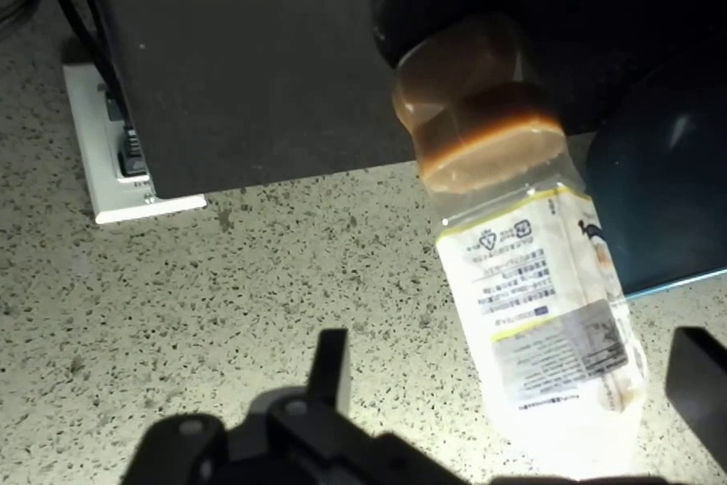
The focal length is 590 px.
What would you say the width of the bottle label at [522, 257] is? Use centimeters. 5.9 centimeters
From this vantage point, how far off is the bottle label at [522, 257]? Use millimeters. 221 millimeters
